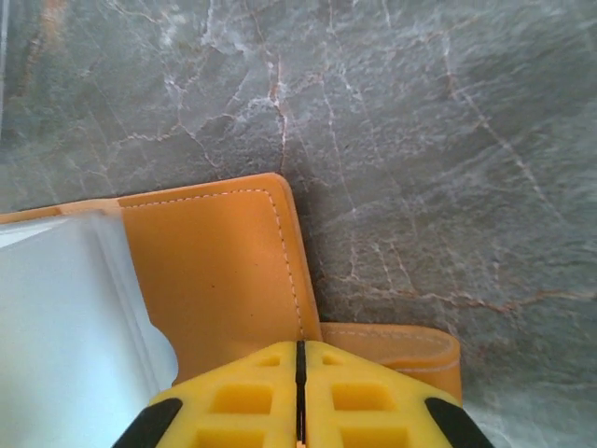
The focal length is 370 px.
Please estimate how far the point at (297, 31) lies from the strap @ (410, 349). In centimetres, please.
~7.7cm.
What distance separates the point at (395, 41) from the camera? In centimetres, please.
~7.2cm.
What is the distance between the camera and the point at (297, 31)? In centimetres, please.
~8.1cm.
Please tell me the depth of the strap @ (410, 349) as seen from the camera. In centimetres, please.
~8.5cm.
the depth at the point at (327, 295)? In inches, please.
~3.8in.
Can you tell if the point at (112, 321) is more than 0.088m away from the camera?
Yes.
